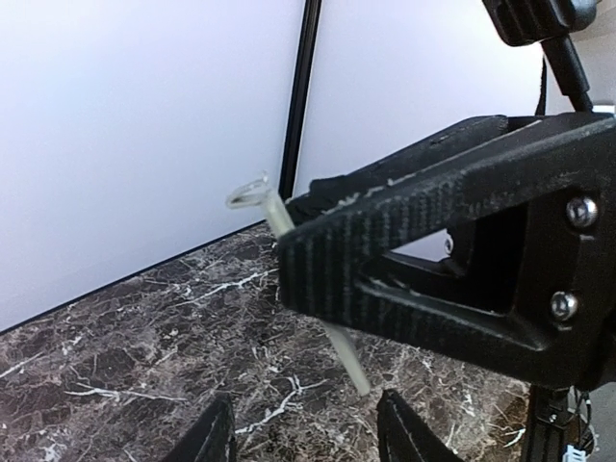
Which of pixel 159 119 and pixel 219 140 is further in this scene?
pixel 219 140

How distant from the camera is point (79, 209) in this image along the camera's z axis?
467 millimetres

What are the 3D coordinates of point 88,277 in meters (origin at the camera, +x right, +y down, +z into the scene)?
(-0.391, 0.083, 0.520)

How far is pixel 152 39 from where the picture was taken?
1.492 ft

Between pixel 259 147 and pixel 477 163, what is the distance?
776mm

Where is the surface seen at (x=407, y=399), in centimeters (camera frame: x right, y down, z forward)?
(15.3, 23.8, 41.2)

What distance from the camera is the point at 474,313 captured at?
0.07 m

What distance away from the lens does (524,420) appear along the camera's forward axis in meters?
0.37

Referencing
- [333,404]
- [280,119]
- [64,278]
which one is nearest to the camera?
[333,404]

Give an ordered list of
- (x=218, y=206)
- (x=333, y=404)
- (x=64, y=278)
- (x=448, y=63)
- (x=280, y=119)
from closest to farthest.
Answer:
(x=333, y=404)
(x=64, y=278)
(x=448, y=63)
(x=218, y=206)
(x=280, y=119)

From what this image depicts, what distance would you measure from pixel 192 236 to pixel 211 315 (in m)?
0.25

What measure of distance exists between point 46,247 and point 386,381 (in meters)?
0.58

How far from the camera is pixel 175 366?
0.41m

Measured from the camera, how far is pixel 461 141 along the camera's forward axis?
8.4 centimetres

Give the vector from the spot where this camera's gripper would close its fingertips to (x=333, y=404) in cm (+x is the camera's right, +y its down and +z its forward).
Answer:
(4.2, 17.4, 30.4)

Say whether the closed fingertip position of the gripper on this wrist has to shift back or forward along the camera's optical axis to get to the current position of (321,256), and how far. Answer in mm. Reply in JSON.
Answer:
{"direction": "back", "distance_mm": 31}

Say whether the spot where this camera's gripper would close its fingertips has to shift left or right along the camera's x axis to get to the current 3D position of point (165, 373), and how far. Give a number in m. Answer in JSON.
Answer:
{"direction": "left", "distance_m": 0.187}

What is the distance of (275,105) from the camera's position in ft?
2.55

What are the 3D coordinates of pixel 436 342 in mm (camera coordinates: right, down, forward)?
(28, 23, 62)

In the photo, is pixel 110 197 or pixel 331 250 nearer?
pixel 331 250

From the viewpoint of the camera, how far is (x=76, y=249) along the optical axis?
1.588ft

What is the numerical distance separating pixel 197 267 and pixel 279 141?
1.327ft

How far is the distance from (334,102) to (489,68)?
38.6 centimetres

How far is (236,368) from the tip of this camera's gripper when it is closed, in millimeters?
376

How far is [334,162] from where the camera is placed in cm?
83.5

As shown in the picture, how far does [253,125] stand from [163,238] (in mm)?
330

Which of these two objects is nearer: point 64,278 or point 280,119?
point 64,278
